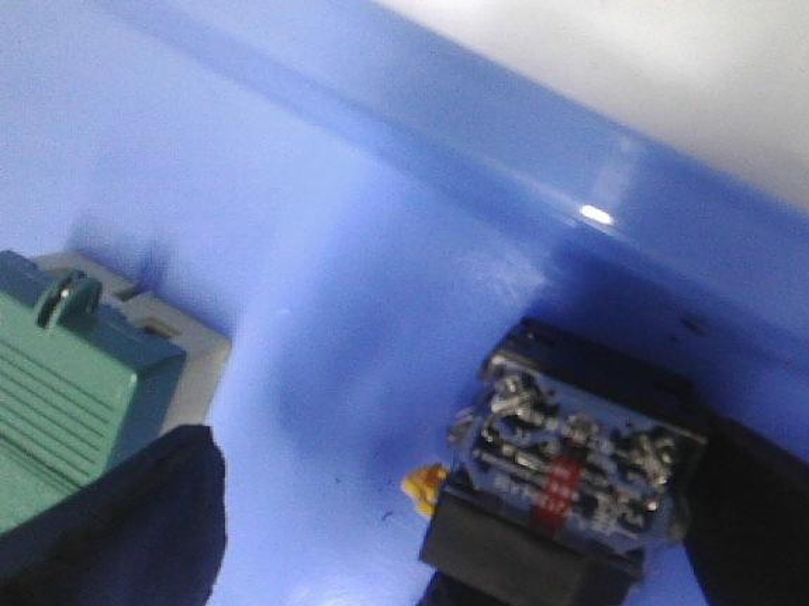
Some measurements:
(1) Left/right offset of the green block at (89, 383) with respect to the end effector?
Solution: Left: 5.4 cm.
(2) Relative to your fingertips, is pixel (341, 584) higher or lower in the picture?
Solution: Lower.
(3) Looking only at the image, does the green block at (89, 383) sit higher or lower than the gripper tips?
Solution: Higher.
